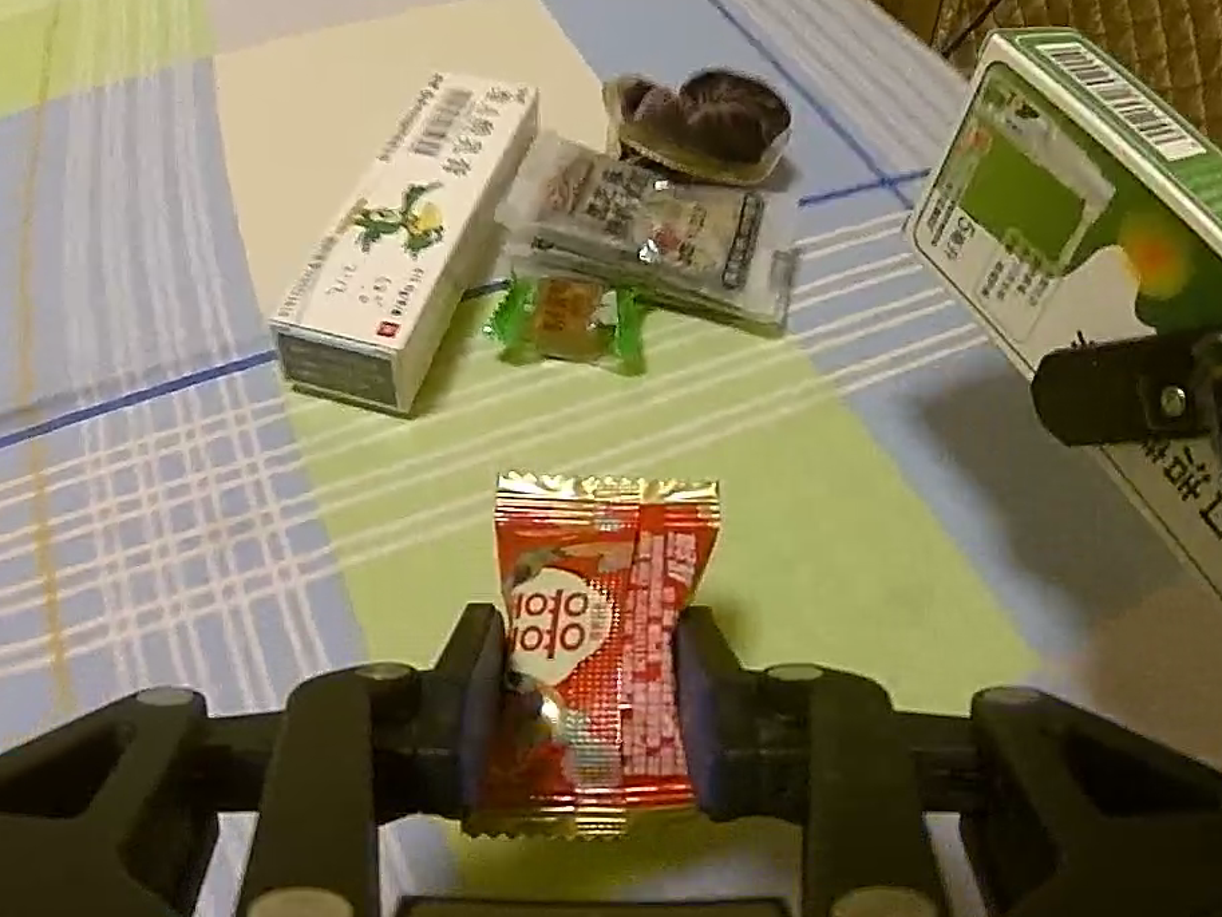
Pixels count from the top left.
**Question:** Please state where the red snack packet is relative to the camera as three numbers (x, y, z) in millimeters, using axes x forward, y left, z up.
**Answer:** (157, -1, -28)

